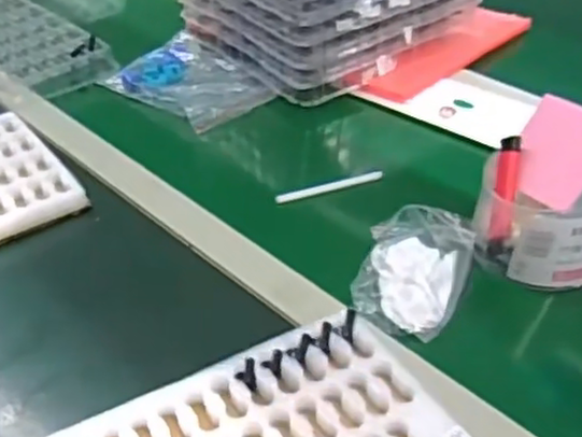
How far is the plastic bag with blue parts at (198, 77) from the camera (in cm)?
87.0
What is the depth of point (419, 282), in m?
0.571
